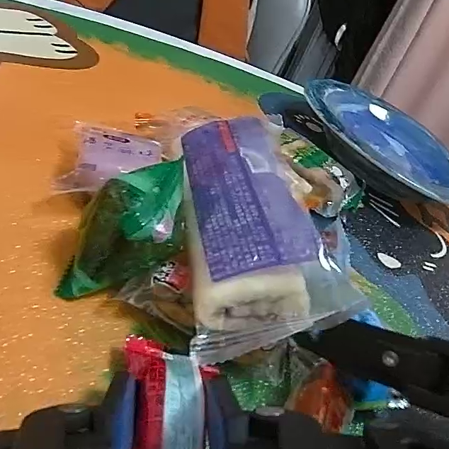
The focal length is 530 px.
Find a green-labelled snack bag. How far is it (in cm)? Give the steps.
Pixel: (132, 226)
Endpoints: (105, 184), (134, 275)
Apparent span = √((134 − 105)² + (275 − 184)²) = 96 px
Physical span ≈ 3.4 cm
Distance = focal length × physical span ÷ apparent span = 530 × 3.4 ÷ 96 = 18.8 cm
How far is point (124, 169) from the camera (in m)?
0.219
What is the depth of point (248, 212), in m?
0.188
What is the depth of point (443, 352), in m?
0.118
